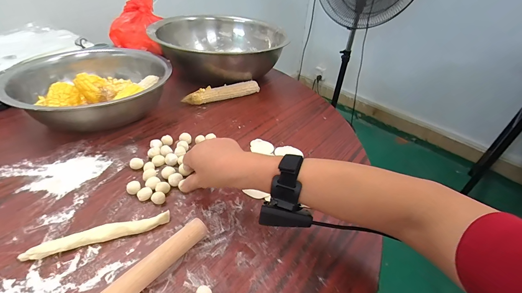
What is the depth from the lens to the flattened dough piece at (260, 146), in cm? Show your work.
Opposite edges: (249, 144), (274, 148)
Real size parallel to the image plane: about 5.2 cm
Apparent size = sqrt((274 - 249)^2 + (148 - 144)^2) = 25 px
Focal length: about 250 px
Distance = focal length * real size / apparent size = 250 * 5.2 / 25 = 52.0 cm
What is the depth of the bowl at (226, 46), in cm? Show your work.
Opposite edges: (151, 39), (288, 39)
Real size parallel to the image plane: about 43.4 cm
Apparent size = 288 - 151 = 137 px
Distance = focal length * real size / apparent size = 250 * 43.4 / 137 = 79.2 cm
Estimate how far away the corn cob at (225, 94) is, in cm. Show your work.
Opposite edges: (181, 100), (258, 85)
Real size parallel to the image plane: about 20.9 cm
Apparent size = sqrt((258 - 181)^2 + (100 - 85)^2) = 78 px
Distance = focal length * real size / apparent size = 250 * 20.9 / 78 = 67.0 cm
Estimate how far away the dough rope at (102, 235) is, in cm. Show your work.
Opposite edges: (17, 256), (170, 216)
Real size parallel to the image plane: about 21.4 cm
Apparent size = sqrt((170 - 17)^2 + (256 - 216)^2) = 158 px
Distance = focal length * real size / apparent size = 250 * 21.4 / 158 = 33.9 cm
